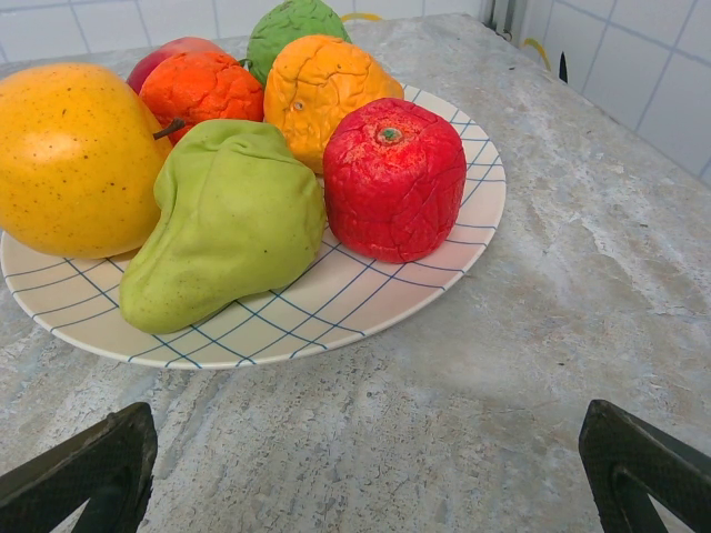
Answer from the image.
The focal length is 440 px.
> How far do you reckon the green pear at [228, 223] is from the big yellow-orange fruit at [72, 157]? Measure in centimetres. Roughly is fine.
7 centimetres
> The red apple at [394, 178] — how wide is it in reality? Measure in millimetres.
54 millimetres
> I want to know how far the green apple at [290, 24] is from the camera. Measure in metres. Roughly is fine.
0.24 metres
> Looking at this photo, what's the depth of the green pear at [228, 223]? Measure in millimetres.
139 millimetres
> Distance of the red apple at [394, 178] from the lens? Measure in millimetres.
150 millimetres
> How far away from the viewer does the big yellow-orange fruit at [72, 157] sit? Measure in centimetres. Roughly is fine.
15 centimetres
